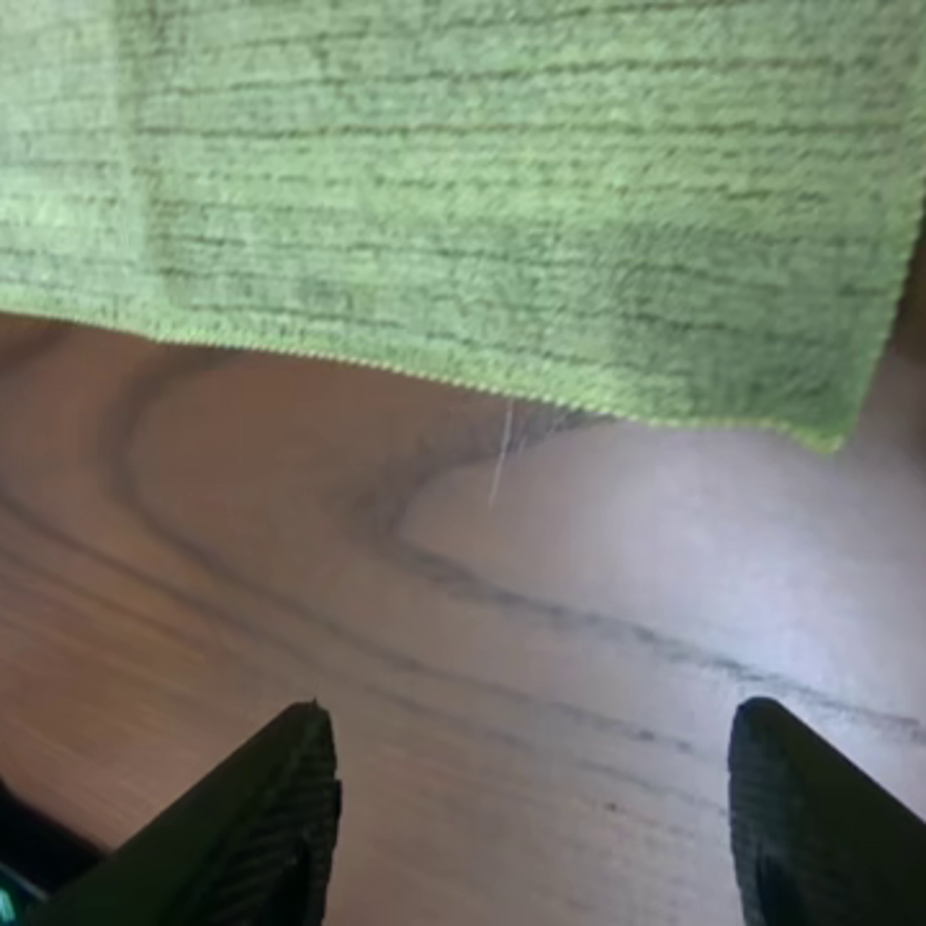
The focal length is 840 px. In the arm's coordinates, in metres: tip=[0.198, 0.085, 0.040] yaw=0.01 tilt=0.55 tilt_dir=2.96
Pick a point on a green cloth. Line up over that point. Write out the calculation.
Green cloth: pixel (556, 201)
Spot straight below the gripper: (695, 577)
Offset right in the picture: about -0.027 m
Offset up in the picture: about 0.060 m
Picture right, in the arm's axes = (cos(yaw), sin(yaw)) = (cos(0.01), sin(0.01)) = (1.000, 0.010)
Picture up, in the arm's axes = (-sin(yaw), cos(yaw)) = (-0.010, 1.000)
Move = offset right * picture right + offset up * picture up = -0.027 * (1.000, 0.010) + 0.060 * (-0.010, 1.000) = (-0.028, 0.060) m
Target = tip + move = (0.198, 0.085) + (-0.028, 0.060) = (0.170, 0.145) m
Distance to move = sqrt((-0.028)^2 + 0.060^2) = 0.066 m
Lined up before the move (within 0.02 m)? 0.066 >= 0.02, so no
